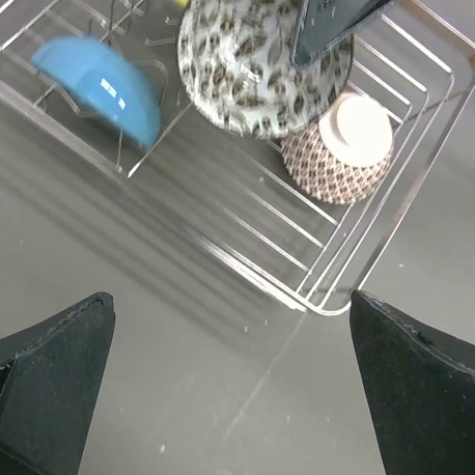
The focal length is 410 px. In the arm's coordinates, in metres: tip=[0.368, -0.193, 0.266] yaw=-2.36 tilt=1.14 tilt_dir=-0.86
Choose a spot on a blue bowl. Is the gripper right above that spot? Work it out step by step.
Blue bowl: pixel (99, 78)
Where the gripper would land: (189, 337)
Offset right in the image ≈ -0.081 m
Offset up in the image ≈ 0.181 m
Image right, in the arm's axes = (cos(yaw), sin(yaw)) = (cos(-2.36), sin(-2.36)) = (-0.710, -0.704)
Image up, in the arm's axes = (-sin(yaw), cos(yaw)) = (0.704, -0.710)
Move = offset right * image right + offset up * image up = -0.081 * (-0.710, -0.704) + 0.181 * (0.704, -0.710) = (0.185, -0.071) m
Goal = tip + move = (0.368, -0.193) + (0.185, -0.071) = (0.553, -0.264) m
Distance to move = sqrt(0.185^2 + (-0.071)^2) = 0.198 m
Lined up (within 0.02 m)? 0.198 >= 0.02, so no
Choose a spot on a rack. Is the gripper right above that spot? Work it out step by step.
Rack: pixel (218, 187)
Where the gripper would land: (189, 337)
Offset right in the image ≈ 0.024 m
Offset up in the image ≈ 0.151 m
Image right, in the arm's axes = (cos(yaw), sin(yaw)) = (cos(-2.36), sin(-2.36)) = (-0.710, -0.704)
Image up, in the arm's axes = (-sin(yaw), cos(yaw)) = (0.704, -0.710)
Move = offset right * image right + offset up * image up = 0.024 * (-0.710, -0.704) + 0.151 * (0.704, -0.710) = (0.089, -0.124) m
Goal = tip + move = (0.368, -0.193) + (0.089, -0.124) = (0.457, -0.317) m
Distance to move = sqrt(0.089^2 + (-0.124)^2) = 0.153 m
Lined up (within 0.02 m)? 0.153 >= 0.02, so no
